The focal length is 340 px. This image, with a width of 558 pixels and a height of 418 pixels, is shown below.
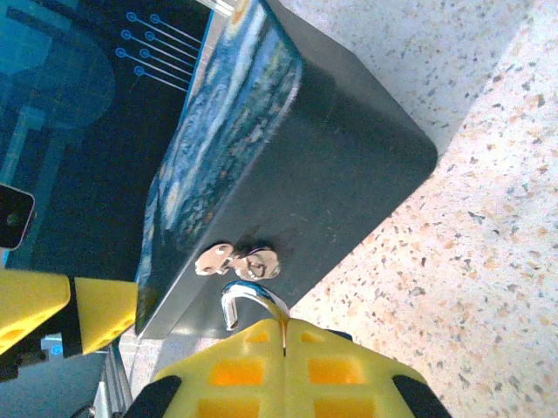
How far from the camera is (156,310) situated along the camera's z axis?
0.170 m

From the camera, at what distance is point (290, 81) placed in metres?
0.106

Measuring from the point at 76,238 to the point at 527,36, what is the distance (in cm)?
68.7

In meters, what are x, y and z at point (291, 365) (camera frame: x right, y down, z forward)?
(0.002, 0.030, 0.068)

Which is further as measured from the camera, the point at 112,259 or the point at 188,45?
the point at 188,45

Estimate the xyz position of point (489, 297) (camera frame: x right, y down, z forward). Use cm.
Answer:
(6.9, 2.8, 11.2)

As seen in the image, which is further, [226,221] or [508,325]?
[226,221]

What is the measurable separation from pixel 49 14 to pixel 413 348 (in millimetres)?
748

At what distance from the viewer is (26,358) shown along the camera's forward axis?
9.13 inches

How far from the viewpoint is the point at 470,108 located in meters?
0.136

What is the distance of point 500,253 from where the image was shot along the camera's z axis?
0.112m

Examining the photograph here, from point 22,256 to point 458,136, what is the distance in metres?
0.686

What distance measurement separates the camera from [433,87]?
154 mm

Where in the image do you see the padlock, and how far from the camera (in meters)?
(253, 288), 0.093 meters

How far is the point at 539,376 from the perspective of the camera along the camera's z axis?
0.096m

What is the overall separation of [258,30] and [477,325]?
0.466 feet

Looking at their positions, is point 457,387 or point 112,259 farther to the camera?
point 112,259

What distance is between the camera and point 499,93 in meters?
0.127
